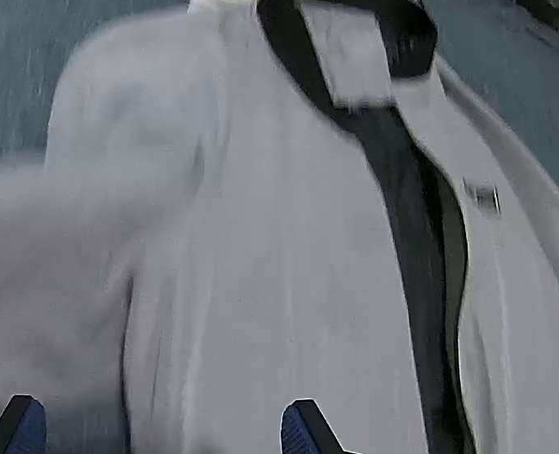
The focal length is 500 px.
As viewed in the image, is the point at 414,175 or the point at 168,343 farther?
the point at 414,175

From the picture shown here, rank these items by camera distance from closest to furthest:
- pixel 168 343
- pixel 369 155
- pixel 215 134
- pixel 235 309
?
pixel 168 343 < pixel 235 309 < pixel 215 134 < pixel 369 155

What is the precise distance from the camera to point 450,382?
316mm

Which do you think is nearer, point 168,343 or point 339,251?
point 168,343

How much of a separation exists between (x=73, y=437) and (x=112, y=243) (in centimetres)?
9.3

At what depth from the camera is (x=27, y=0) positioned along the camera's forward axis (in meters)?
0.325

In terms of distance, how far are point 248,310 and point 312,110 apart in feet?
0.634

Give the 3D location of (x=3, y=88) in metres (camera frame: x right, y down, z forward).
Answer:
(-0.166, -0.090, 0.270)

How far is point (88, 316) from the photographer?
0.600 ft

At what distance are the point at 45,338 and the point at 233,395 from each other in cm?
8.6

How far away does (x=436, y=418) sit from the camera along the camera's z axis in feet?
0.967

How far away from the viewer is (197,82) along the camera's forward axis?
12.14 inches

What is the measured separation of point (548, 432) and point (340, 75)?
0.336 metres

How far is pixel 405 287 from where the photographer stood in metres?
0.332

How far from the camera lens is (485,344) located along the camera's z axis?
343mm

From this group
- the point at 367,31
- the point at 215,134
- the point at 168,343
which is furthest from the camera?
the point at 367,31

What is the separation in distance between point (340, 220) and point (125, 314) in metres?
0.172

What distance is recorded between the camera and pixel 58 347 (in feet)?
0.586

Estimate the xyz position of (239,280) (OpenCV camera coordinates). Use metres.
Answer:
(-0.020, 0.027, 0.256)

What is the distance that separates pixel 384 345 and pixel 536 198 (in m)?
0.263

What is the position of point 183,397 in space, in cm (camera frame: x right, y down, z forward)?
(-3.6, 6.7, 18.7)

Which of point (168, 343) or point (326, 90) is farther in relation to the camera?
point (326, 90)

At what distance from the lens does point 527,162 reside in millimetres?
470
